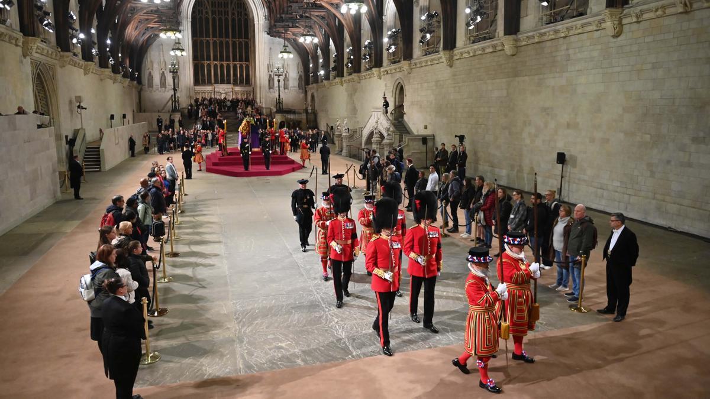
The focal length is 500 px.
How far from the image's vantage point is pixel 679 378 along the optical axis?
5309 millimetres

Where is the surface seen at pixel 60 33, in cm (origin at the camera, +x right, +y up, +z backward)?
(-1347, 761, -2269)

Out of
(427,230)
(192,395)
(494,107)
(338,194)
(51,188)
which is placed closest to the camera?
(192,395)

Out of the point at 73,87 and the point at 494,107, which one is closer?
the point at 494,107

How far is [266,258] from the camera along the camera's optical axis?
389 inches

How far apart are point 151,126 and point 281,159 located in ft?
81.3

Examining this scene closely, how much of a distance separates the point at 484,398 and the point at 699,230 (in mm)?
8890

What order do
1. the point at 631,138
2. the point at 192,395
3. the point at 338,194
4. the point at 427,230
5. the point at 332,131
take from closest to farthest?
the point at 192,395, the point at 427,230, the point at 338,194, the point at 631,138, the point at 332,131

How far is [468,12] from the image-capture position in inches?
797

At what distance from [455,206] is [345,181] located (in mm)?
9186

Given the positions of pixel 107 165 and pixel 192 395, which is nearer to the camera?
pixel 192 395

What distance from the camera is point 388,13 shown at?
2900cm

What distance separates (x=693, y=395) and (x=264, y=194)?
46.7 feet

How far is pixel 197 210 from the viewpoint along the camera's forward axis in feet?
48.3

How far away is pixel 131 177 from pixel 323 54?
25.1 meters

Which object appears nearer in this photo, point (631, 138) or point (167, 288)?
point (167, 288)

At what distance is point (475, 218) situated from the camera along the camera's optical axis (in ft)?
32.7

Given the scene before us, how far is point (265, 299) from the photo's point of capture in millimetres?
7699

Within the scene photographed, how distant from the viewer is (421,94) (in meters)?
25.3

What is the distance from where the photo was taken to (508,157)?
18.2 meters

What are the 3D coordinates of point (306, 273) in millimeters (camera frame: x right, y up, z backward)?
(-878, -1340, -8914)

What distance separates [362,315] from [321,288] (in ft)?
4.28

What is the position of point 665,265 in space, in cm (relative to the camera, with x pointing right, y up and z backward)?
(570, -120, -909)
